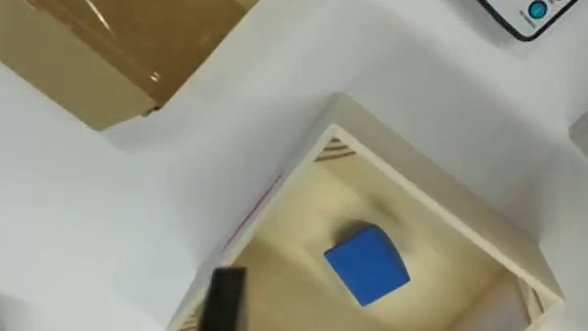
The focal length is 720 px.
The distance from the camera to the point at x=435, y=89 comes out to 36 centimetres.
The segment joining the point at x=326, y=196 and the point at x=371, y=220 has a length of 3 centimetres.
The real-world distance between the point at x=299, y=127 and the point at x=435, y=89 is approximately 7 centimetres.
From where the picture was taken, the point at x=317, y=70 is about 36 centimetres away.
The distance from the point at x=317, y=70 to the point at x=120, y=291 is 17 centimetres.
